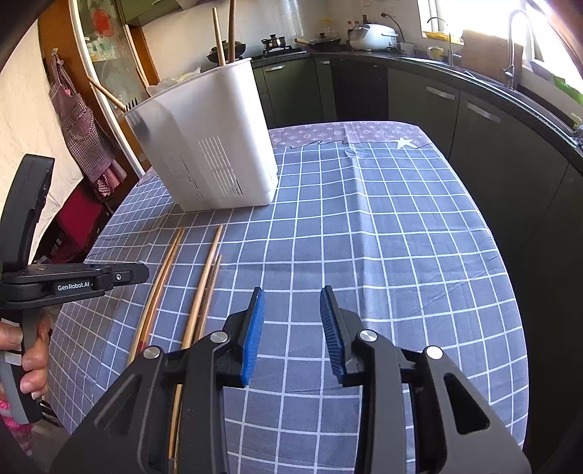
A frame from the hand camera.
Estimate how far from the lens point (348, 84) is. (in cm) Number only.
107.3
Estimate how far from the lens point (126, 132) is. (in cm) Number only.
94.7
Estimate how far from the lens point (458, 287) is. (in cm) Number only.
14.8
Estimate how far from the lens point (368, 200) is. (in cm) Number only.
23.1
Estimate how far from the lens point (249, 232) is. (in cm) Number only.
23.6
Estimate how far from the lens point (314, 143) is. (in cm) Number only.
33.7
